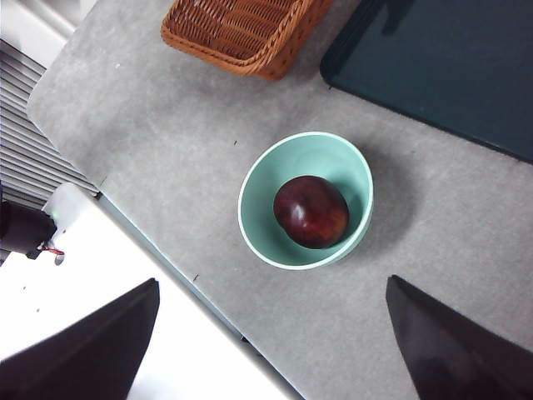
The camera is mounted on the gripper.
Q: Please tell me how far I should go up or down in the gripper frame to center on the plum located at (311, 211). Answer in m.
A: down by 0.046 m
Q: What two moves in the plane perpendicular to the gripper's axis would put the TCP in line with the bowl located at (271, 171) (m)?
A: left by 0.002 m, down by 0.032 m
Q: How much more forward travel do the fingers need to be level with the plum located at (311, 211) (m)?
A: 0.172 m
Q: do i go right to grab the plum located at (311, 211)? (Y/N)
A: Y
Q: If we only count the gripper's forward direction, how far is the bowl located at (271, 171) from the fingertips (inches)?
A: 9.4 in
